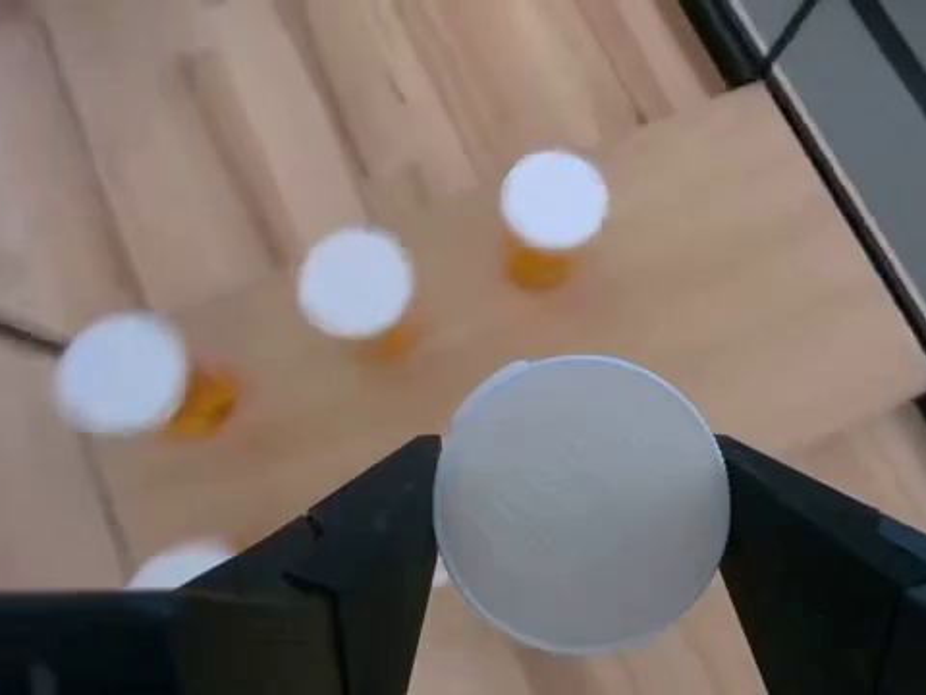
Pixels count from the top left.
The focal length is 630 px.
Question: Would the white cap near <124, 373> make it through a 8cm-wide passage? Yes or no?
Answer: yes

